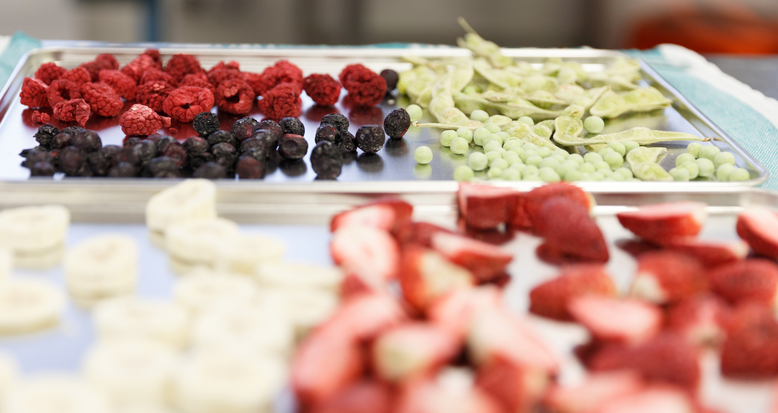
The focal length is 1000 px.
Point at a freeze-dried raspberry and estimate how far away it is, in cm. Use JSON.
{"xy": [142, 120], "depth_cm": 44.0}
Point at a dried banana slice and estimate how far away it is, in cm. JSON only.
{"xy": [142, 320], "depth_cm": 29.3}
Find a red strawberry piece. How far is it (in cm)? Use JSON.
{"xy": [665, 220], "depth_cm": 35.3}
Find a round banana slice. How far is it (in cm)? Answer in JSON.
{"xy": [244, 328], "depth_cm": 29.0}
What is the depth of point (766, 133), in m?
0.48
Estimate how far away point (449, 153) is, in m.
0.44
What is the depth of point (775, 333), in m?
0.29
